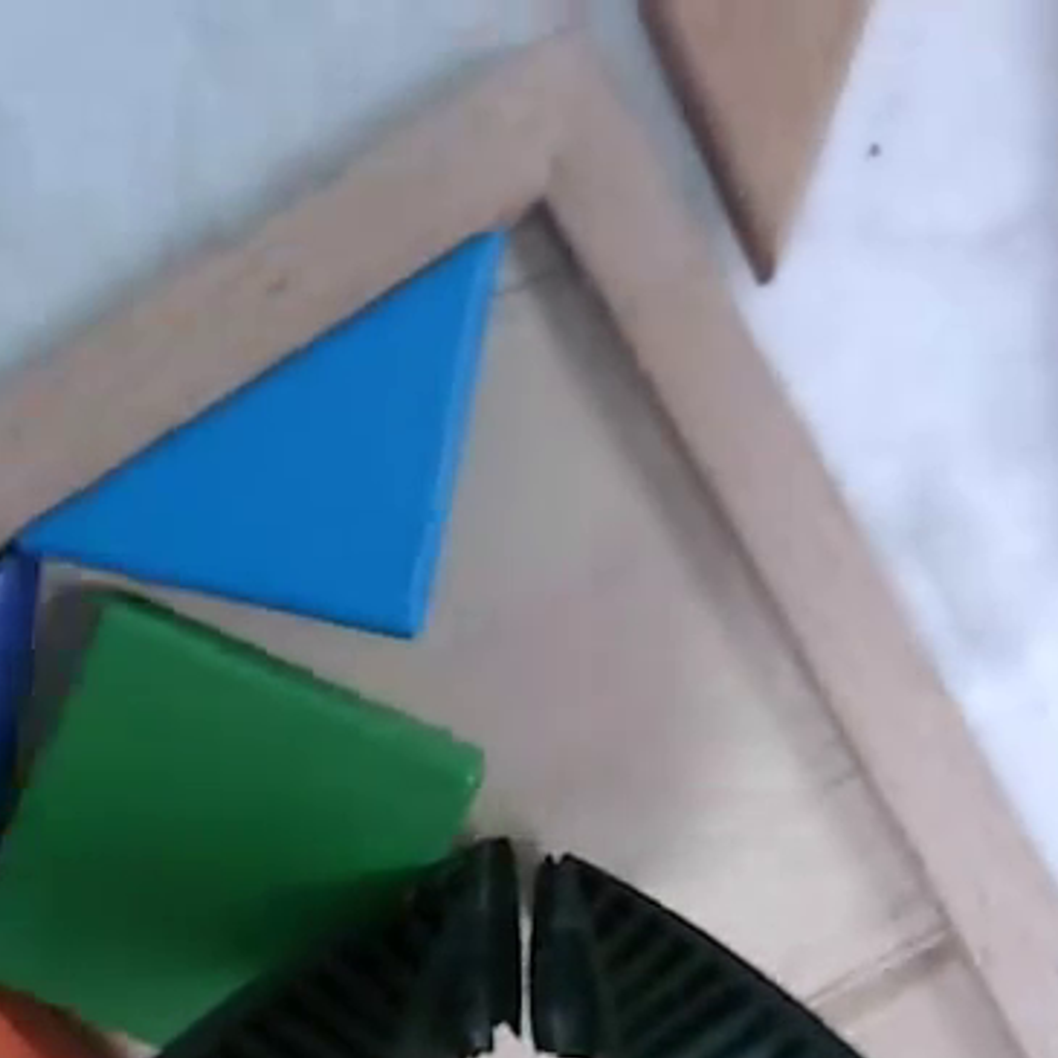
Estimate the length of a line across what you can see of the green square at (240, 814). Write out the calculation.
Physical span ≈ 3.7 cm
Edges: (143, 1039), (302, 672)
Span in pixels = √((302 - 143)² + (1039 - 672)²) = 400 px
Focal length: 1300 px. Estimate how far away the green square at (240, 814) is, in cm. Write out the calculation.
Depth = focal length × physical span / span in pixels = 1300 × 3.7 / 400 = 12.0 cm
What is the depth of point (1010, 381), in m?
0.117
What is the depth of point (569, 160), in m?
0.107
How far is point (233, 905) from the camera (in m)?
0.117
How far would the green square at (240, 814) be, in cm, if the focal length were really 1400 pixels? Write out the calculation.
Depth = focal length × physical span / span in pixels = 1400 × 3.7 / 400 = 12.9 cm
